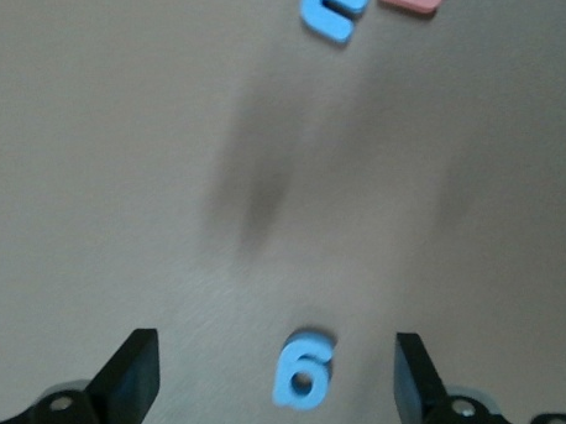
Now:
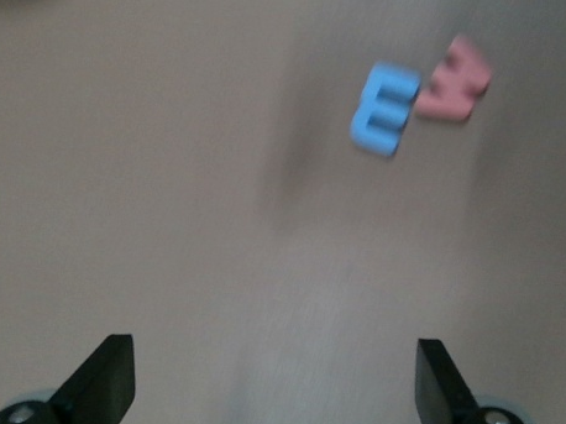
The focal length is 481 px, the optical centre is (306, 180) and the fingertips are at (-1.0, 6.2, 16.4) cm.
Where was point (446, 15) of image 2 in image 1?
out of view
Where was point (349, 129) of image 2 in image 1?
[298, 7]
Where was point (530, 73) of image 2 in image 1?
out of view
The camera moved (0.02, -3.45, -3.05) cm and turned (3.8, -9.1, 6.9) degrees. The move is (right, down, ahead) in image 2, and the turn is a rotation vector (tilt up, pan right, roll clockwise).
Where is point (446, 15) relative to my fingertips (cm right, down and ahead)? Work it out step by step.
In image 1: out of view, so can't triangulate
Depth ≈ 22.6 cm
Right of the camera = (x - centre x) · depth / focal length = (446 - 306) · 22.6 / 481 = 6.6 cm
Down from the camera = (y - centre y) · depth / focal length = (15 - 180) · 22.6 / 481 = -7.8 cm
Offset = (right, down, depth) - fingertips = (6.6, -7.8, 22.6) - (-1.0, 6.2, 16.4) = (7.6, -14.0, 6.2) cm
Would the fingertips close on that exact spot? no
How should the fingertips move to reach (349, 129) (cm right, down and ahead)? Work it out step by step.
In image 1: (298, 7)
Lens distortion: small
Corrected for the turn = (298, 7) rotated by (-3.8, 9.1, -6.9) degrees = (355, 39)
Shift in y = 39 - 129 = -90 px
Pixels from centre = 39 - 180 = -141 px
Depth = (focal length · move down - pixels from centre · move ahead) / shift = (481 · (-3.45) - (-141) · (-3.05)) / (-90) = (-1659.45 - 430.05) / (-90) = -2089.5 / (-90) = 23.2 cm
Right of the camera = (x - centre x) · depth / focal length = (349 - 306) · 23.2 / 481 = 2.1 cm
Down from the camera = (y - centre y) · depth / focal length = (129 - 180) · 23.2 / 481 = -2.5 cm
Offset = (right, down, depth) - fingertips = (2.1, -2.5, 23.2) - (-1.0, 6.2, 16.4) = (3.1, -8.7, 6.8) cm
Would the fingertips close on that exact spot? no
